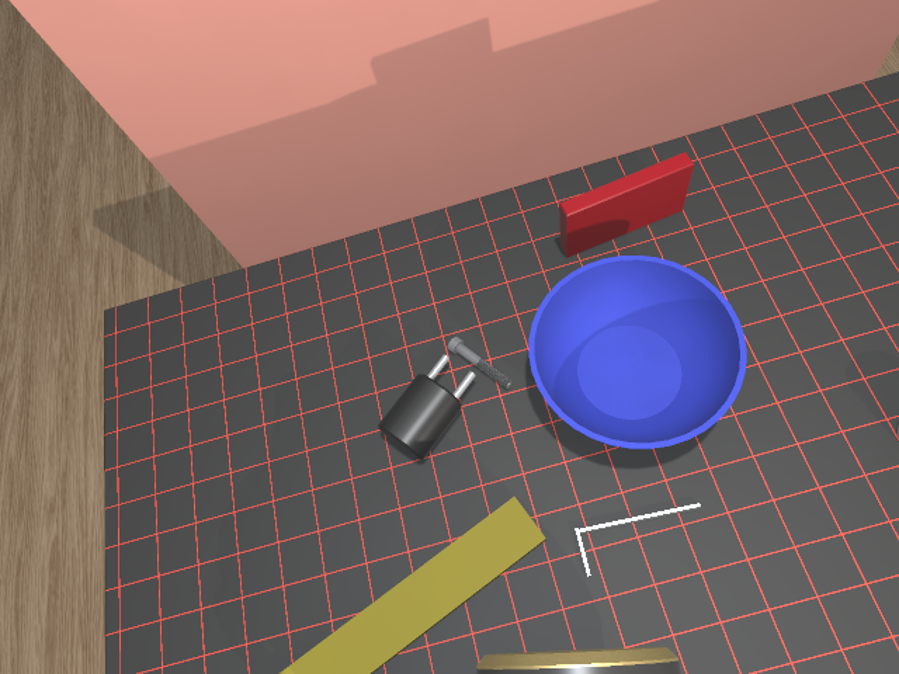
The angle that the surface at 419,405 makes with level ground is 0°.
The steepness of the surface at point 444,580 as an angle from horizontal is 0°.
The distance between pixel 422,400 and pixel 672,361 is 14 cm.
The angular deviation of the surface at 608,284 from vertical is 27°.
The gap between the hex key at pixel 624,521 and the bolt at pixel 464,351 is 8 cm.
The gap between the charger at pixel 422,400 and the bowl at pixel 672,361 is 4 cm.
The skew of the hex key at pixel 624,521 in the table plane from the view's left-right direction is 11°.
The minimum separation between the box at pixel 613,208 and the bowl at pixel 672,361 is 3 cm.
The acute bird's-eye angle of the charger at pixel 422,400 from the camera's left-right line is 53°.
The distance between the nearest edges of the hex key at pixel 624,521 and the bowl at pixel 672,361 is 4 cm.
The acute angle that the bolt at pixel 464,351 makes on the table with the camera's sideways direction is 41°.
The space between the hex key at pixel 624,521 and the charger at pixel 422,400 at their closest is 9 cm.
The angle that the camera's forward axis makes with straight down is 26°.
